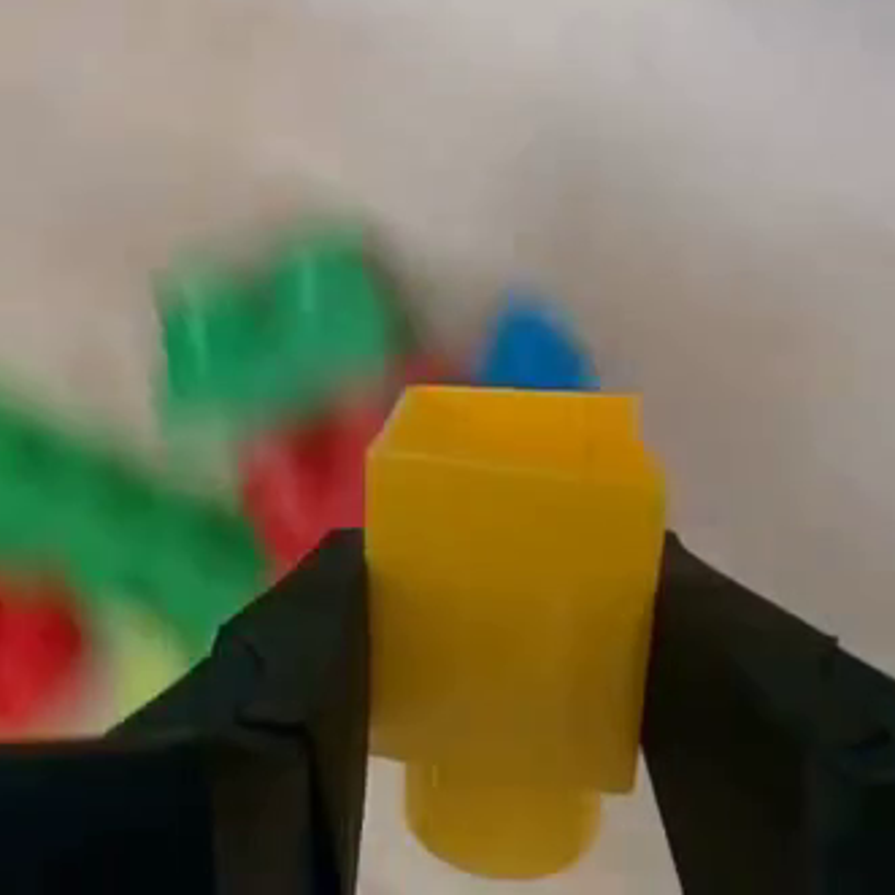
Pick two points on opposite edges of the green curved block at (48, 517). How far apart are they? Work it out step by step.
Real size ~ 4.3 cm
Edges: (22, 571), (88, 435)
Apparent size = sqrt((88 - 22)**2 + (571 - 435)**2) = 151 px
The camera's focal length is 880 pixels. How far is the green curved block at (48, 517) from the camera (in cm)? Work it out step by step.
Depth = focal length * real size / apparent size = 880 * 4.3 / 151 = 25.1 cm
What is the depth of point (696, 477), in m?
0.225
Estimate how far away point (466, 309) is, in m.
0.228
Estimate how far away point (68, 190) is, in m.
0.243
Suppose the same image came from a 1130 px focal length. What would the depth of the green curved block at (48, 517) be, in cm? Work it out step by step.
Depth = focal length * real size / apparent size = 1130 * 4.3 / 151 = 32.2 cm
